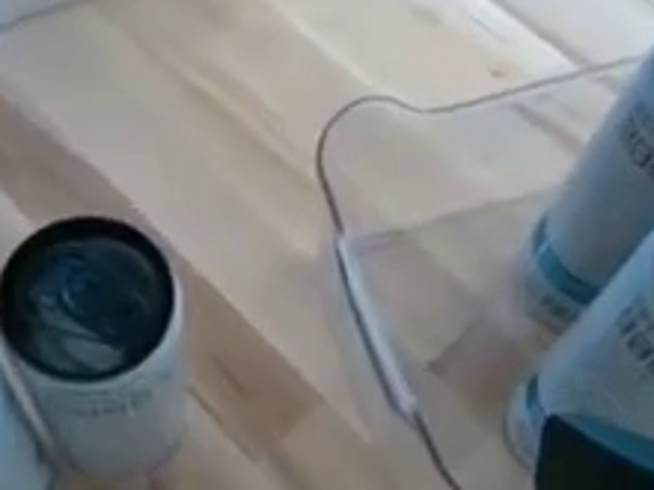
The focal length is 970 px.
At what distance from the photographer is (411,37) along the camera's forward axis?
53.1 cm

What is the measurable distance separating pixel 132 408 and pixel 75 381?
0.109ft

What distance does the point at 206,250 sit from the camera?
0.462m

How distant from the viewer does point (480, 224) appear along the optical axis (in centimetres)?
48.5

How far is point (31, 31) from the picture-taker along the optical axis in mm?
508

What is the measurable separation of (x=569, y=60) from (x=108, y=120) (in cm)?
23.9

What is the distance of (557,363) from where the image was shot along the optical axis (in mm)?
378

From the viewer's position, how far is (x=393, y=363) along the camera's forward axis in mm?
448

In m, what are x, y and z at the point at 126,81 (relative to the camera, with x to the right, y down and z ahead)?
(-0.106, -0.086, 0.500)

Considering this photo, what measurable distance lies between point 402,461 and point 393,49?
0.220 metres

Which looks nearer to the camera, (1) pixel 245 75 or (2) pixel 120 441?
(2) pixel 120 441

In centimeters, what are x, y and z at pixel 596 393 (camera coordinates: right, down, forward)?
(8.9, 5.1, 35.4)

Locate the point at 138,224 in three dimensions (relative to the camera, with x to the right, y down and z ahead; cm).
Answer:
(-9.3, -1.0, 46.4)

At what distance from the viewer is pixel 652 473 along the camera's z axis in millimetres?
94

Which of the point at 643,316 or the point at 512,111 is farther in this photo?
the point at 512,111

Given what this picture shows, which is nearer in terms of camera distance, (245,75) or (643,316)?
(643,316)

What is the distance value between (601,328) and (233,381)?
0.167 m

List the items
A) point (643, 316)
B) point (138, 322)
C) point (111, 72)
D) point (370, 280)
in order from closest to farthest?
1. point (138, 322)
2. point (643, 316)
3. point (370, 280)
4. point (111, 72)

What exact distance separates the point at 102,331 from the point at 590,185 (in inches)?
7.89

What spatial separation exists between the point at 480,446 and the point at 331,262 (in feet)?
0.349

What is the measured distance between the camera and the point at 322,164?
490 millimetres

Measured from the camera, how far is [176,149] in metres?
0.486

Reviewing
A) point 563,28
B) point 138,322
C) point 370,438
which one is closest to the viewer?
point 138,322
